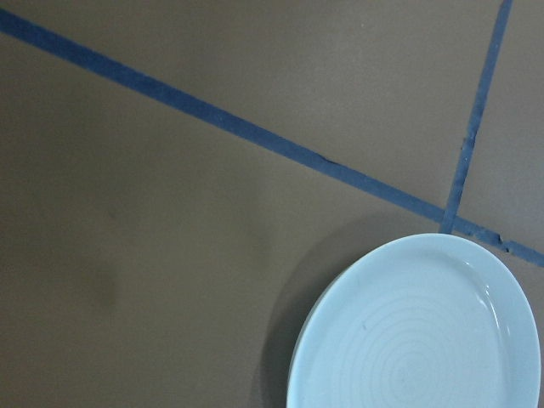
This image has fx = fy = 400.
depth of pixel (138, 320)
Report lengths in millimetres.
198 mm
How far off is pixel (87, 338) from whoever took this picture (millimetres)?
190 mm
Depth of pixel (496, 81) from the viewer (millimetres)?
278 mm
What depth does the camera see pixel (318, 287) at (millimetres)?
231 mm
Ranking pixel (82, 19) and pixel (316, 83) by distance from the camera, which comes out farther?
pixel (316, 83)
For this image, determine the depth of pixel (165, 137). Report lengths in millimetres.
203 mm
